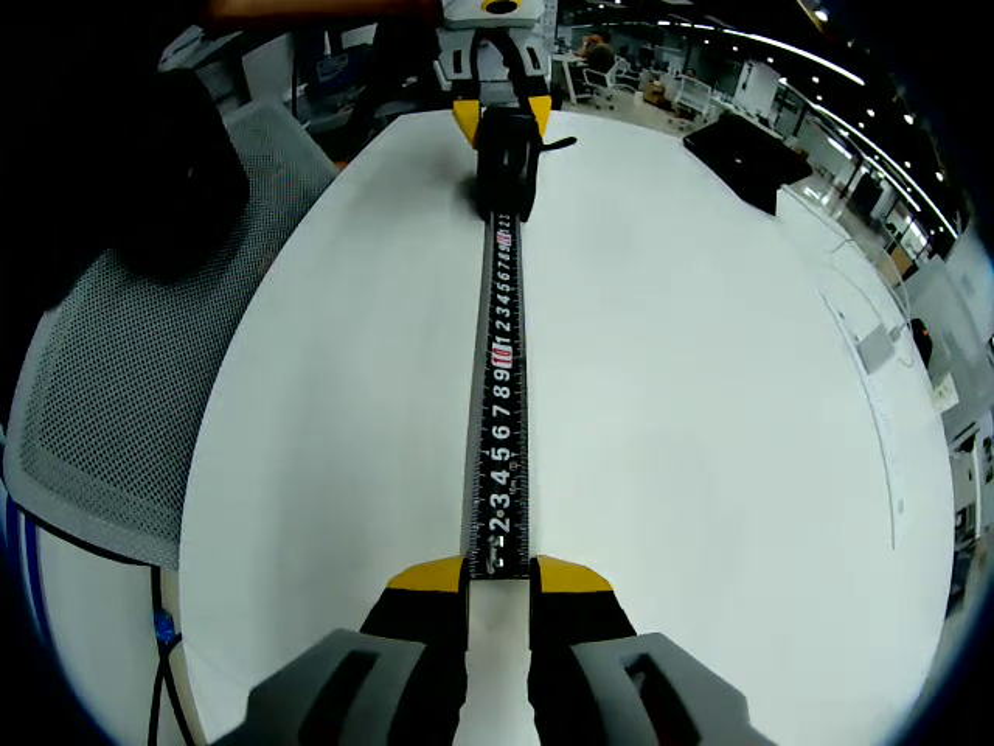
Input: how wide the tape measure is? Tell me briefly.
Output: 2.3 centimeters or so.
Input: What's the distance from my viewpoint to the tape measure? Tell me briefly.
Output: Roughly 13.0 centimeters.
